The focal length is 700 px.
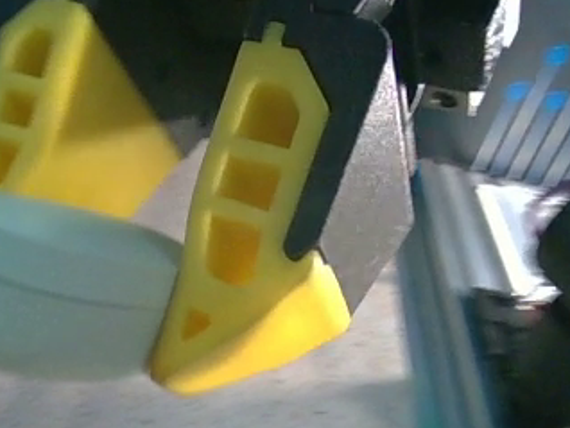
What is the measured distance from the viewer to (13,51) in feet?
0.461

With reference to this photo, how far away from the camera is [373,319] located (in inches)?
19.16

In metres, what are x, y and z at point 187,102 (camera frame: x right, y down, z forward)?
(-0.024, -0.027, 0.173)

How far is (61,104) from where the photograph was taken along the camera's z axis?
136mm

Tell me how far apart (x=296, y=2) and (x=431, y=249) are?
1.609 ft

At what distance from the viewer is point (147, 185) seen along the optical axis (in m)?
0.168

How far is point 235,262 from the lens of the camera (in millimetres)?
122

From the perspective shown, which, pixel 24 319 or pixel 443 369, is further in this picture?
pixel 443 369

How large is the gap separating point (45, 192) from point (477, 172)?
64.0 centimetres

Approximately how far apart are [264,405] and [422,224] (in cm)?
28.7

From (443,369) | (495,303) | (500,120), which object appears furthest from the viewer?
(500,120)

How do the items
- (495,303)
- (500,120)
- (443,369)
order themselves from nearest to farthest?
(443,369) → (495,303) → (500,120)

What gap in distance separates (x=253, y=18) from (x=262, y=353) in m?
0.058

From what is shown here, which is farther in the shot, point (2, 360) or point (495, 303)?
point (495, 303)

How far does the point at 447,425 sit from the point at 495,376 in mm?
64

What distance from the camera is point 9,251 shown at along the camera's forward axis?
104 mm

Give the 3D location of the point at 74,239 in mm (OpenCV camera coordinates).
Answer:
(-34, 4, 111)

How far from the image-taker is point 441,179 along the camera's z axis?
69.9 cm

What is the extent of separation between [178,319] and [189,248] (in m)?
0.013

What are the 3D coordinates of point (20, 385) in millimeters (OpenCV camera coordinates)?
(-141, 92, 353)

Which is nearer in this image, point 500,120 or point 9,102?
point 9,102

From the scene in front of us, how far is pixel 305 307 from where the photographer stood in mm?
119

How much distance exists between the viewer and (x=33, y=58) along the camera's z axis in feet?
0.468
